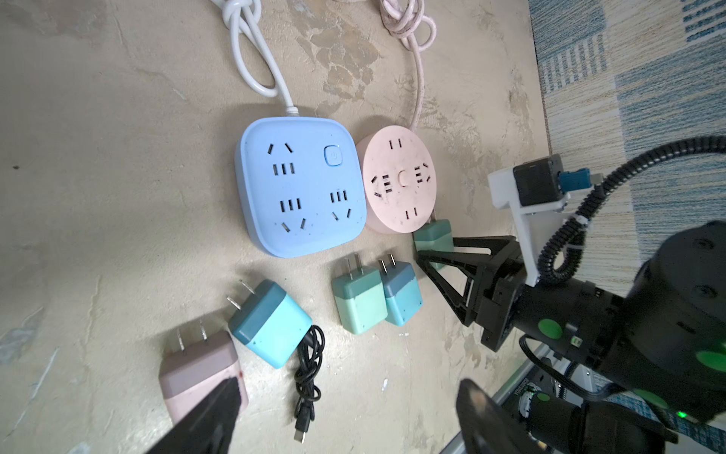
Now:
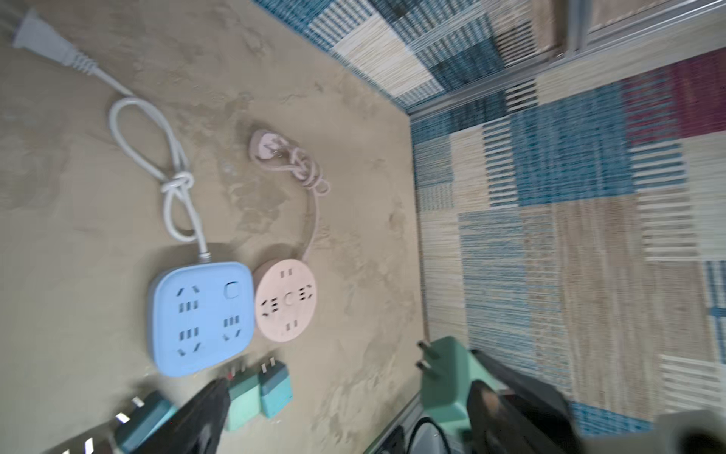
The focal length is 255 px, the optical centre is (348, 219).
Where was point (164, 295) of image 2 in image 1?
[251, 150]
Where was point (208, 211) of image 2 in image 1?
[286, 62]
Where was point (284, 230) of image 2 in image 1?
[381, 99]
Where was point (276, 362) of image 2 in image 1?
[397, 262]
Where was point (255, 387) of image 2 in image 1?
[379, 285]
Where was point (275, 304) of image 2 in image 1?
[387, 183]
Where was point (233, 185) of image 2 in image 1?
[311, 30]
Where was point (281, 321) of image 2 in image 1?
[397, 205]
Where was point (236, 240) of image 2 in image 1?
[325, 105]
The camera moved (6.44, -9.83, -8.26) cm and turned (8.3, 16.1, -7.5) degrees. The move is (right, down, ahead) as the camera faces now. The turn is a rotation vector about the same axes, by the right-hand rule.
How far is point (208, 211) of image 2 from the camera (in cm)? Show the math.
In image 1: (286, 62)
Lens distortion: small, but non-square pixels can throw off triangulation
Depth ~ 30.1 cm
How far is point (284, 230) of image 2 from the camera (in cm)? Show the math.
In image 1: (381, 99)
Lens distortion: small, but non-square pixels can throw off triangulation
Depth ~ 38.1 cm
